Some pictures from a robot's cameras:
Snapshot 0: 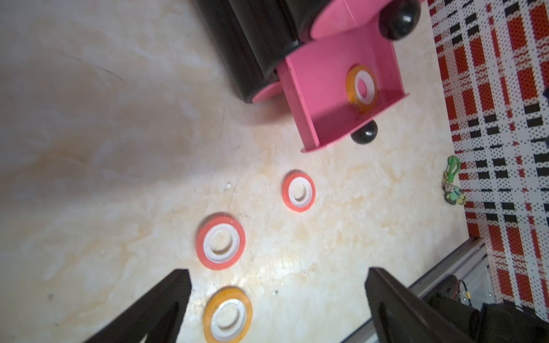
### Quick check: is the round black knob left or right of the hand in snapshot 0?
Right.

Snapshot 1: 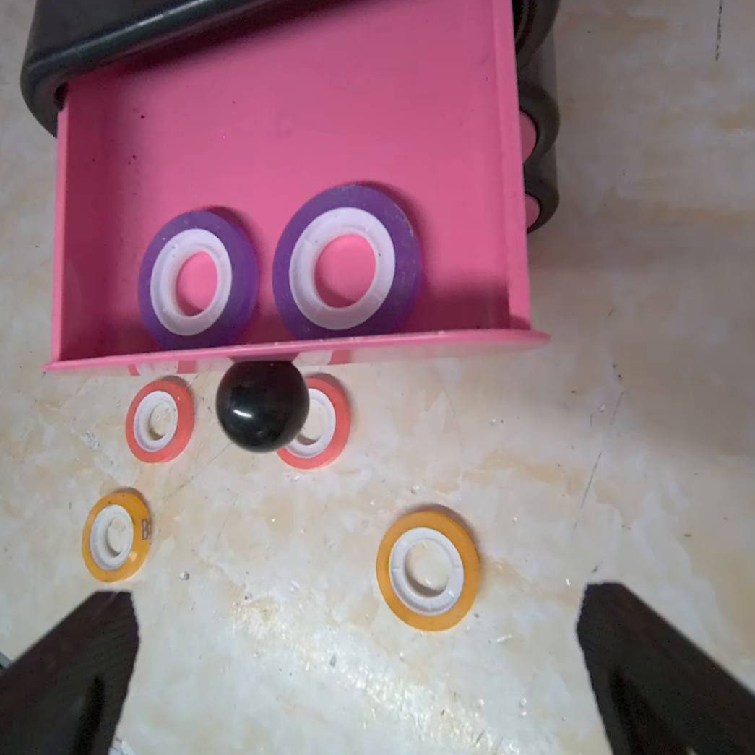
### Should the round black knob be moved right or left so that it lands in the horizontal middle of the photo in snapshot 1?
Right.

